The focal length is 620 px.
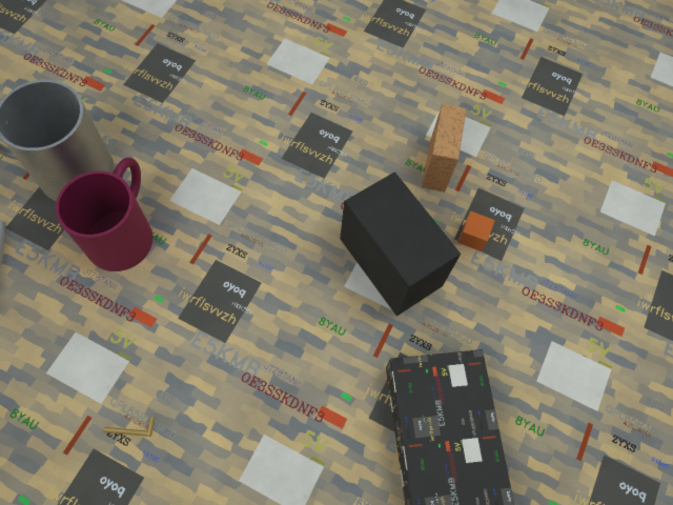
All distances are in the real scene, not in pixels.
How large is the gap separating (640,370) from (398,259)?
0.284m

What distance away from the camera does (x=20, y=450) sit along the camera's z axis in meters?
0.578

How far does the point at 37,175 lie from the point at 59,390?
217 mm

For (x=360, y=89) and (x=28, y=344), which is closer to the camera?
(x=28, y=344)

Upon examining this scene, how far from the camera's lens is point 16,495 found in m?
0.562

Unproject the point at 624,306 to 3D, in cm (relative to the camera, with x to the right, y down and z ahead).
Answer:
(30.6, 5.8, 66.1)

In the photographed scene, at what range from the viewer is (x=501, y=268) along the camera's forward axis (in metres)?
0.672

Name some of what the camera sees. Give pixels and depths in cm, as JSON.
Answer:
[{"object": "hex key", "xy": [133, 431], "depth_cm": 58.5}, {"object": "cube", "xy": [475, 230], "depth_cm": 65.9}, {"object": "box", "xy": [444, 147], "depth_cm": 64.7}]

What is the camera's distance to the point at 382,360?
62.6cm

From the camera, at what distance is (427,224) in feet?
1.938

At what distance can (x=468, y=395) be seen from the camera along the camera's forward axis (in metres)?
0.577

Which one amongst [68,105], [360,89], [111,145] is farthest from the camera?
[360,89]

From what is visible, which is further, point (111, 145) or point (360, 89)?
point (360, 89)

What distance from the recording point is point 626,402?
62.0 cm

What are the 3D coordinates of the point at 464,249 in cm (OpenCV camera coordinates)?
(14.0, -0.3, 68.0)

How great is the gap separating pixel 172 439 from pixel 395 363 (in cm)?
22.3

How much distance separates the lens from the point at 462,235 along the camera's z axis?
664 mm

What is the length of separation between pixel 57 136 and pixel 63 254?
13.8 centimetres
